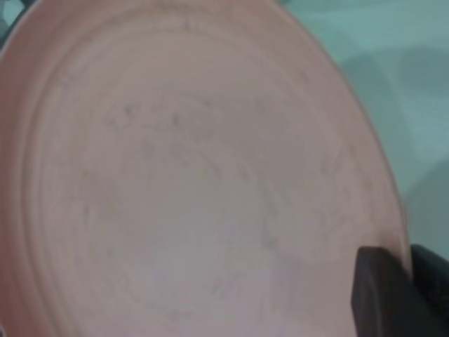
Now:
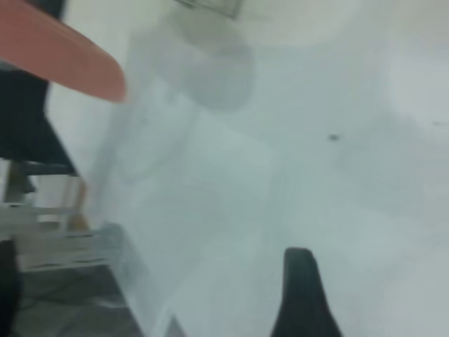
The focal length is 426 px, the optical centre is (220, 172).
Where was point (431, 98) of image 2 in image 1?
out of view
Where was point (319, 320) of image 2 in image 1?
on the gripper
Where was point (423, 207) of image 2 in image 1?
out of view
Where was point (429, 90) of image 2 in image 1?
out of view
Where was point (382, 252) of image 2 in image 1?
out of view
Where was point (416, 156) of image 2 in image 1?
out of view
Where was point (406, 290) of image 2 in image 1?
out of view
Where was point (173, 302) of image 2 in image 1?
out of view
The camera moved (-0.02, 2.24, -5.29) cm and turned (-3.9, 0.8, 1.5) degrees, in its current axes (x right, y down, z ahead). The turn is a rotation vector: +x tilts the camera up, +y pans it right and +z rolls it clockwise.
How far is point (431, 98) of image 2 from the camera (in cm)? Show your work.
In image 1: out of view, so can't triangulate
Estimated depth ≈ 22.9 cm
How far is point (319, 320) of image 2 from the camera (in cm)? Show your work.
In image 1: it moves with the camera, so can't triangulate
Estimated depth ≈ 8.8 cm
